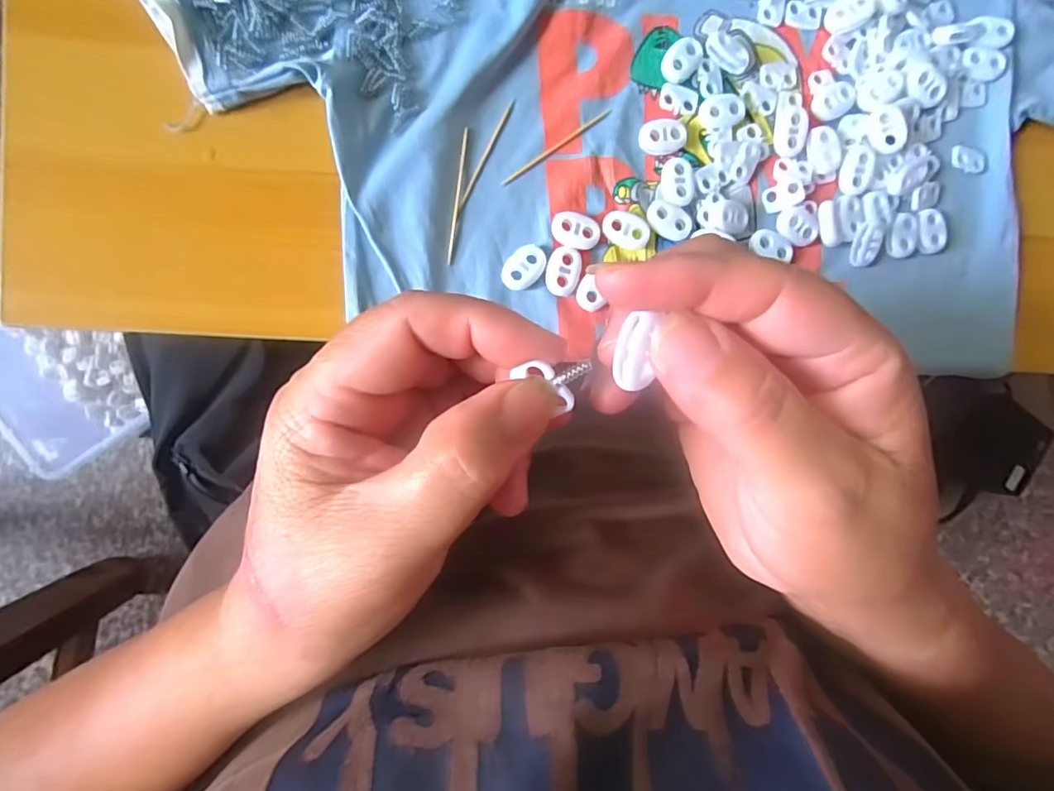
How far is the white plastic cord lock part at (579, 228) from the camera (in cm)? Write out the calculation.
Edges: (551, 230), (600, 231)
True size ≈ 2.3 cm
Size in pixels = √((600 − 551)² + (231 − 230)²) = 49 px
Focal length ≈ 530 px
Distance from the camera = focal length × true size / size in pixels = 530 × 2.3 / 49 = 24.9 cm
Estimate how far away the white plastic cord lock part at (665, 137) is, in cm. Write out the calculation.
Edges: (638, 137), (687, 137)
True size ≈ 2.3 cm
Size in pixels = 687 − 638 = 49 px
Distance from the camera = focal length × true size / size in pixels = 530 × 2.3 / 49 = 24.9 cm
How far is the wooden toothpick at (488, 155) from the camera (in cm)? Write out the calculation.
Edges: (513, 100), (461, 206)
True size ≈ 5.3 cm
Size in pixels = √((513 − 461)² + (206 − 100)²) = 118 px
Distance from the camera = focal length × true size / size in pixels = 530 × 5.3 / 118 = 23.8 cm
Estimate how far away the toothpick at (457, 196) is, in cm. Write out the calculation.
Edges: (467, 127), (449, 265)
True size ≈ 6.2 cm
Size in pixels = √((467 − 449)² + (265 − 127)²) = 139 px
Distance from the camera = focal length × true size / size in pixels = 530 × 6.2 / 139 = 23.6 cm
